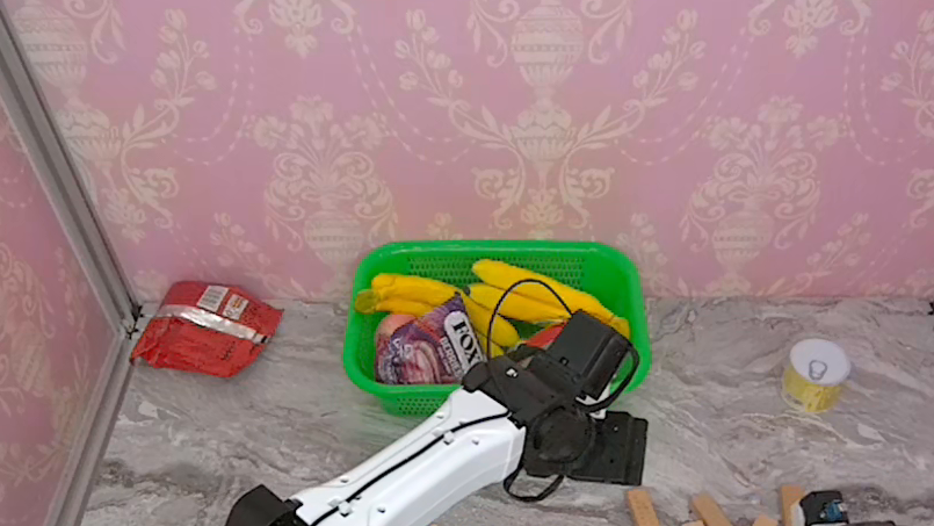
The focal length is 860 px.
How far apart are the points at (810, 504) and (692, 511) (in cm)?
24.3
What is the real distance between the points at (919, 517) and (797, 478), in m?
0.14
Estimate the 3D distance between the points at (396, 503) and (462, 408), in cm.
10.4
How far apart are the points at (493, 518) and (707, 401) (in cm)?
33.2
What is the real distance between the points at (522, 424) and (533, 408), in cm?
1.9
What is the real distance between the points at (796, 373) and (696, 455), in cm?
16.7
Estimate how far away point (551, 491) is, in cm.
80.0
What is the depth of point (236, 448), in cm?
108.3
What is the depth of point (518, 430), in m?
0.63
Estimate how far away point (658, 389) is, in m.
1.14
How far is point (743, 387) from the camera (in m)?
1.15
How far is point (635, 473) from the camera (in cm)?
81.1
